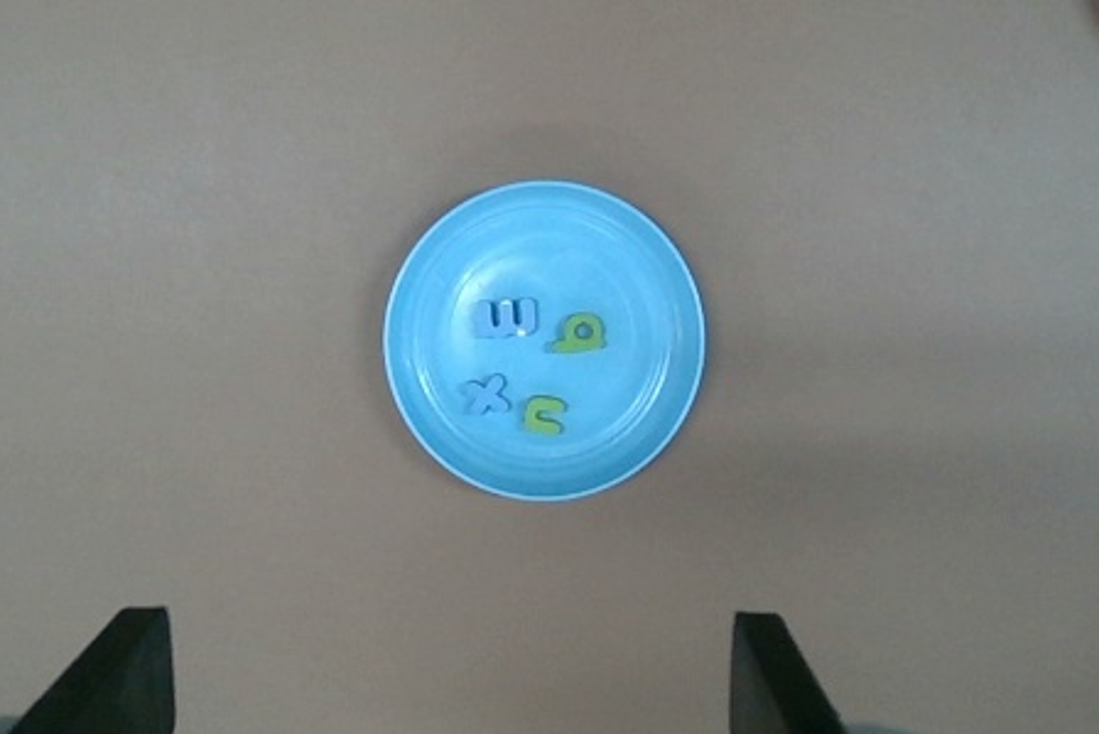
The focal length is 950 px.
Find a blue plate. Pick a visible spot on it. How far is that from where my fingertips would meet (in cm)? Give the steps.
Where the fingertips would meet: pixel (451, 667), depth: about 16.4 cm
Blue plate: pixel (543, 332), depth: about 61.1 cm
Forward = object depth - fingertip depth = 61.1 - 16.4 = 44.7 cm
Right of the fingertips: about 3.1 cm
Down from the fingertips: about -4.6 cm
Straight-line distance = sqrt(forward^2 + right^2 + down^2) = sqrt(44.7^2 + 3.1^2 + (-4.6)^2) = 45.0 cm
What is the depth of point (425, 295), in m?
0.604
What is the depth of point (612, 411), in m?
0.614
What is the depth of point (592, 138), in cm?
61.3
